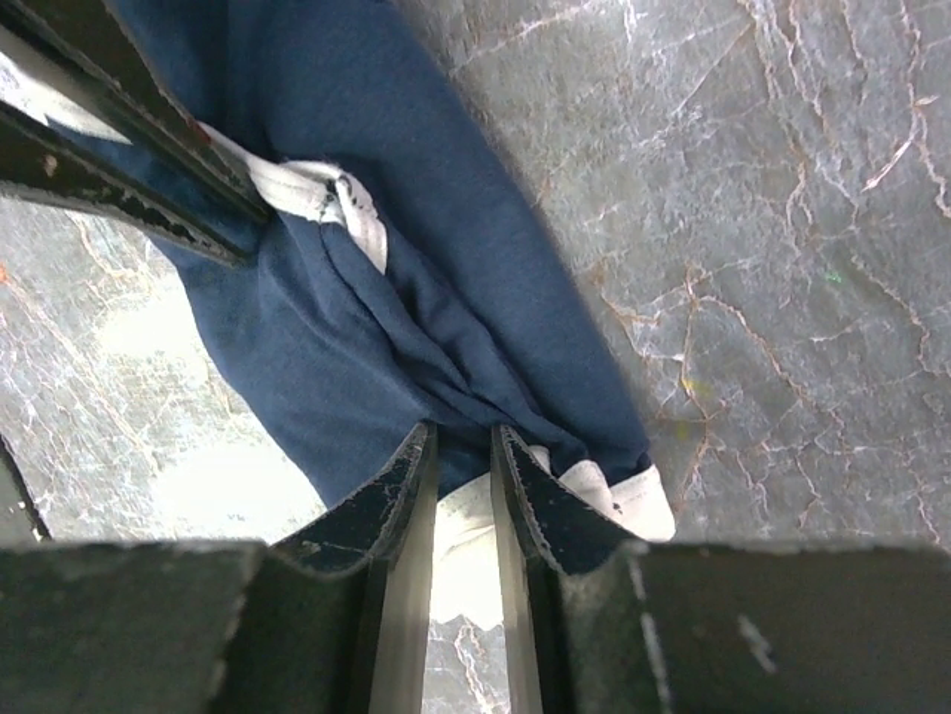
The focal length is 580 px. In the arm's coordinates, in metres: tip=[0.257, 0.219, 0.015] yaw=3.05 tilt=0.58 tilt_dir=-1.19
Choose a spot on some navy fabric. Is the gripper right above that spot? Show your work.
Navy fabric: at (473, 335)
Going straight down, the gripper lands at: (465, 439)
Offset right in the image ≈ 0.002 m
Offset up in the image ≈ 0.028 m
Image right, in the arm's axes = (cos(yaw), sin(yaw)) = (cos(3.05), sin(3.05)) = (-0.996, 0.091)
Image up, in the arm's axes = (-sin(yaw), cos(yaw)) = (-0.091, -0.996)
Move = offset right · image right + offset up · image up = 0.002 · (-0.996, 0.091) + 0.028 · (-0.091, -0.996) = (-0.005, -0.028) m
New position = tip + move = (0.257, 0.219) + (-0.005, -0.028) = (0.252, 0.191) m
Distance to move = √((-0.005)² + (-0.028)²) = 0.028 m
Lined up (within 0.02 m)? 0.028 ≥ 0.02, so no
